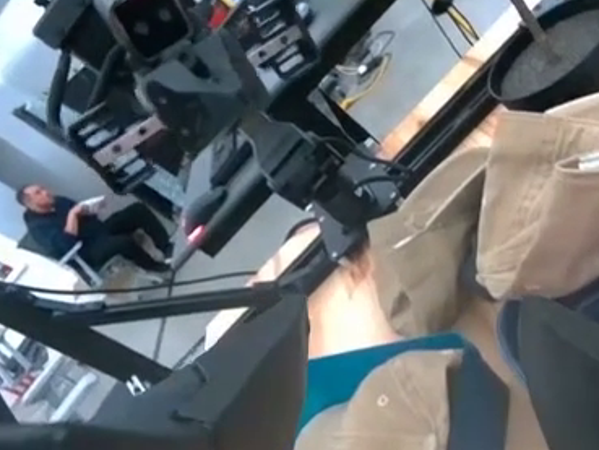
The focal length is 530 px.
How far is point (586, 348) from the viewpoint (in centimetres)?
7.5

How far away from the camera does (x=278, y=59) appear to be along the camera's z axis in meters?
0.418

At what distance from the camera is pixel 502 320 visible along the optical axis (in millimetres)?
358

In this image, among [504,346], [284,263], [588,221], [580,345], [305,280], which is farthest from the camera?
[284,263]

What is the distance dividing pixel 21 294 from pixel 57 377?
1.743m

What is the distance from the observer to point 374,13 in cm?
95.3

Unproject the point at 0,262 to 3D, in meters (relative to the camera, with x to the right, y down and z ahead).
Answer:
(-2.832, 0.360, 5.414)

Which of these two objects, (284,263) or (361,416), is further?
(284,263)

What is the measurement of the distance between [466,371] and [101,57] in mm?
356

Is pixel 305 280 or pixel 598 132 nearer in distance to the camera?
pixel 598 132

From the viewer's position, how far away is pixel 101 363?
0.732 meters

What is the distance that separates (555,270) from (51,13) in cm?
39.2

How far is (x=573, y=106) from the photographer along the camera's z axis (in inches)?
14.70

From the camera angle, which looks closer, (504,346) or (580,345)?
(580,345)

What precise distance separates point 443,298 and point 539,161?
0.141 meters

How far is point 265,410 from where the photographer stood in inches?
2.90

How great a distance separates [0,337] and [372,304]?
4927 millimetres

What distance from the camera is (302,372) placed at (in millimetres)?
96

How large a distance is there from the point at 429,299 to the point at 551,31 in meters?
0.279

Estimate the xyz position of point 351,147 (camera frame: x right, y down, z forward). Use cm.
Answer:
(8.4, -12.3, 82.7)

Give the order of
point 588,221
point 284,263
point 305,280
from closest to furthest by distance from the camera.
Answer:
1. point 588,221
2. point 305,280
3. point 284,263

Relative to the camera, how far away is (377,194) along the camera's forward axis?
0.676 meters

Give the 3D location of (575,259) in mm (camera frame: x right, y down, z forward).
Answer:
(150, 19, 268)
